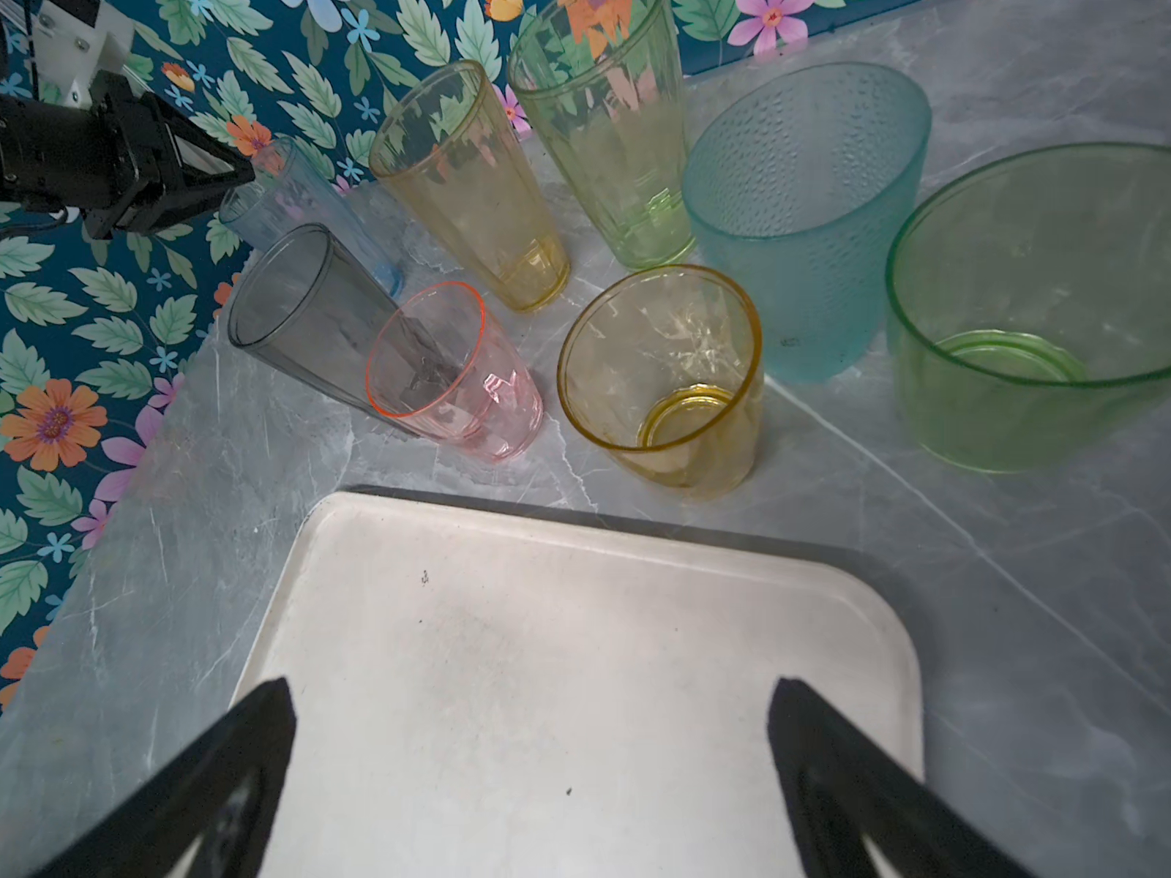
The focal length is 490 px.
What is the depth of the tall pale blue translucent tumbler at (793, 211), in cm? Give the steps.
Physical size ≈ 7.6 cm
Edges: (685, 182), (891, 239)
Size in pixels = √((891 − 685)² + (239 − 182)²) = 214 px
Distance = focal length × physical size ÷ size in pixels = 490 × 7.6 ÷ 214 = 17.4 cm
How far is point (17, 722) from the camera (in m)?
0.495
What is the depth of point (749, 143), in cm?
21.2
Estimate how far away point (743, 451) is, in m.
0.214
